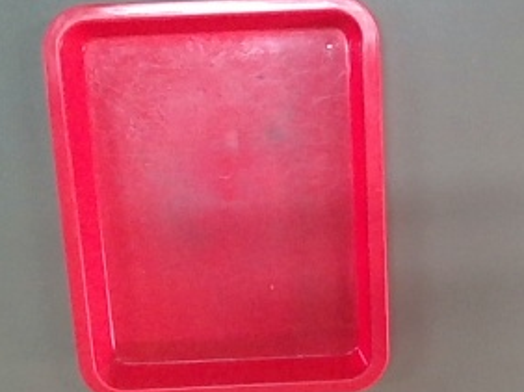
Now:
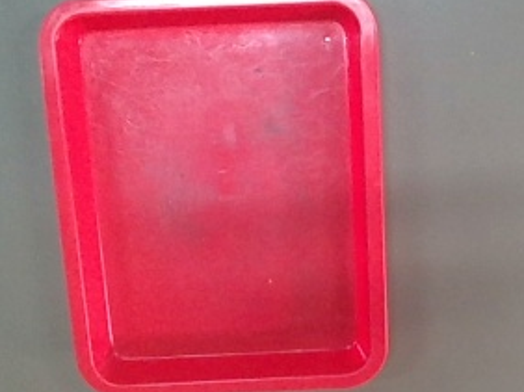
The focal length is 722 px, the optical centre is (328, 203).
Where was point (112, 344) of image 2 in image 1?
[114, 349]
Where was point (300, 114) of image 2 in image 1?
[302, 120]
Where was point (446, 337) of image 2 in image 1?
[447, 343]
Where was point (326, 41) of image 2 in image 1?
[328, 48]
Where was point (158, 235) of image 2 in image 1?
[161, 240]
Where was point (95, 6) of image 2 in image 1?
[99, 13]
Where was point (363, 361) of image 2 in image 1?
[364, 366]
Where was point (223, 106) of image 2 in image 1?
[226, 113]
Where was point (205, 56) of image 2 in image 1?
[208, 63]
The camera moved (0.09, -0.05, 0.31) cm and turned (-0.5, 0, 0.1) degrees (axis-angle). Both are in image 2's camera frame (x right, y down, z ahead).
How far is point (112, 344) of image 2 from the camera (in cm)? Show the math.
Same point in image 1: (114, 349)
Lens distortion: small
With the camera's turn undone = (114, 349) rotated by (0.5, 0, -0.1) degrees = (115, 343)
Shift in x = 115 − 112 = 3 px, too small to triangulate
Depth by eye ≈ 63.4 cm
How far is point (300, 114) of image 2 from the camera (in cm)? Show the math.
Same point in image 1: (302, 120)
Lens distortion: small
With the camera's turn undone = (302, 120) rotated by (0.5, 0, -0.1) degrees = (302, 114)
Shift in x = 302 − 300 = 2 px, too small to triangulate
Depth by eye ≈ 60.0 cm
